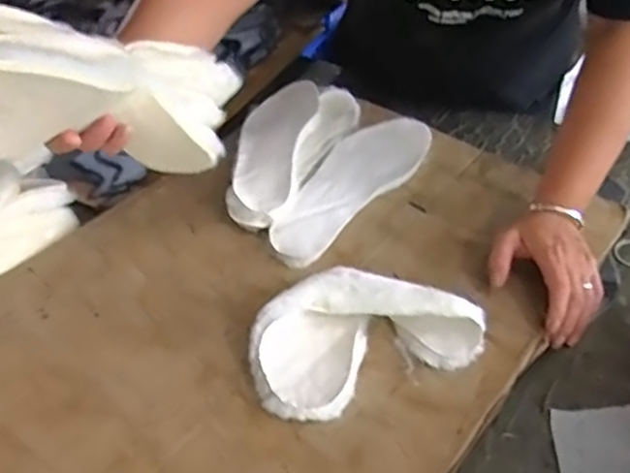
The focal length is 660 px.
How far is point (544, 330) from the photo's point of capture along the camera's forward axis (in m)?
0.631

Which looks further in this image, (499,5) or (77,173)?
(77,173)

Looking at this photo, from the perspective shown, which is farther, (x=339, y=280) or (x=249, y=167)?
(x=249, y=167)

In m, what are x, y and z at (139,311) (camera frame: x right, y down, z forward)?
(-0.175, 0.075, 0.661)

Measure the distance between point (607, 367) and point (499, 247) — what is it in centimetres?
15.3

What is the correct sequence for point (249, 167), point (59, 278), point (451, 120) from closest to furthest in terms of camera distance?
point (59, 278) → point (249, 167) → point (451, 120)

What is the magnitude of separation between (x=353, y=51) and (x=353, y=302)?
0.570 meters

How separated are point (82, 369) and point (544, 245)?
45.6cm

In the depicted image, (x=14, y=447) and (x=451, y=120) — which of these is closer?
(x=14, y=447)

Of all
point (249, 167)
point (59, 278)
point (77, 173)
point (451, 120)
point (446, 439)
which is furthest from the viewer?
point (451, 120)

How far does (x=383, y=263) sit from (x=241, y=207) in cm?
16.5

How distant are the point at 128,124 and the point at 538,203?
16.56 inches

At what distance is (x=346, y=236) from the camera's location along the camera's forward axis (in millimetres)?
731

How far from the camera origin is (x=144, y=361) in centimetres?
62.2

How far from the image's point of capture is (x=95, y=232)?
0.742m

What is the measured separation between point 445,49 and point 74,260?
0.552m

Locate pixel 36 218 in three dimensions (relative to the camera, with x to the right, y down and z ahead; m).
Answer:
(-0.309, -0.020, 0.735)

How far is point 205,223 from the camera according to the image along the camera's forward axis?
0.749 metres

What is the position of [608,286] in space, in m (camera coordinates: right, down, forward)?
(0.303, 0.052, 0.686)

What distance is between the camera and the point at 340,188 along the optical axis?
771mm

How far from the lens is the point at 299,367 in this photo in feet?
1.950

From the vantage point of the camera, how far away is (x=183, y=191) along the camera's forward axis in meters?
0.788

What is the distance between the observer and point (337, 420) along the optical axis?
566mm
